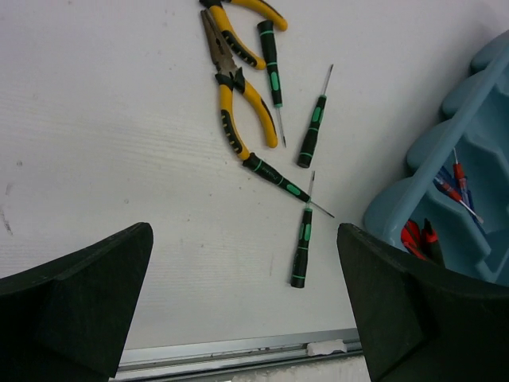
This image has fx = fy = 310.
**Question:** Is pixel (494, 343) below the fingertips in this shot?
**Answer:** Yes.

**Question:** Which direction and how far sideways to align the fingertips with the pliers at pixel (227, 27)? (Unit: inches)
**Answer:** 1.0 inches left to line up with the pliers at pixel (227, 27).

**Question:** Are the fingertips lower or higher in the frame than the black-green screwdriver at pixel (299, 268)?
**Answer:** In the frame, the fingertips appear higher than the black-green screwdriver at pixel (299, 268).

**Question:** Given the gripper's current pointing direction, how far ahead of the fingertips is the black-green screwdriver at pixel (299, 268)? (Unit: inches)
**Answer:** Roughly 3.4 inches ahead of the tips.

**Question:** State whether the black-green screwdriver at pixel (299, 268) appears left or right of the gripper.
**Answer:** The black-green screwdriver at pixel (299, 268)? right.

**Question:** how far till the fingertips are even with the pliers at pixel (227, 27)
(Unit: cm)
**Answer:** About 26.8 centimetres.

